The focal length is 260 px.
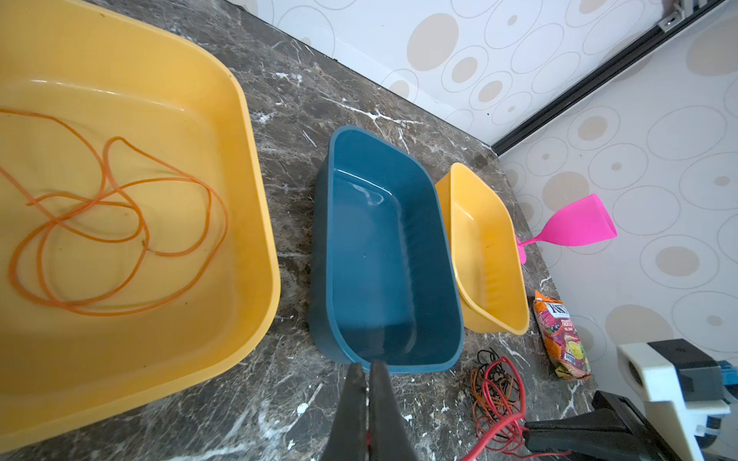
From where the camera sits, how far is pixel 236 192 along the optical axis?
8.83 inches

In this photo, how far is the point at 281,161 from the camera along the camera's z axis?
301 mm

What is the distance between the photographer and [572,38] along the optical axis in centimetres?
55.7

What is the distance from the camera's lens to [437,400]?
29.6 cm

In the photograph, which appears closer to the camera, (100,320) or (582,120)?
(100,320)

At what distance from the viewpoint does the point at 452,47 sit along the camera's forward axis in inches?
20.69

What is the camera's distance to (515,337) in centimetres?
44.2

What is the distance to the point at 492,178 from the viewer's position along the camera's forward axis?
2.207 ft

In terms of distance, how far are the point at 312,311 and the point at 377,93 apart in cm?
42.2

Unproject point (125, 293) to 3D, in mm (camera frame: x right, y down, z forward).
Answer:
(-164, 41, 176)

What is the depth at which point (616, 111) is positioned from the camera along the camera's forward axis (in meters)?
0.621

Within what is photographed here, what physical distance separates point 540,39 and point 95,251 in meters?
0.768

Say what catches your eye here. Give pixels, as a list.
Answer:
- loose orange cable [167,181]

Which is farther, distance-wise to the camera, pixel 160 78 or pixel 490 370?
pixel 490 370

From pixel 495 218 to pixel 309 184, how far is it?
0.350m

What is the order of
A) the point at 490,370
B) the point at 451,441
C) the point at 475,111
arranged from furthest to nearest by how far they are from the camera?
the point at 475,111, the point at 490,370, the point at 451,441

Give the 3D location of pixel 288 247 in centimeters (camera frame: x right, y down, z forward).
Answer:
(-7.9, 1.6, 26.4)

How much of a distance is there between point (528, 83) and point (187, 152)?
2.454 feet
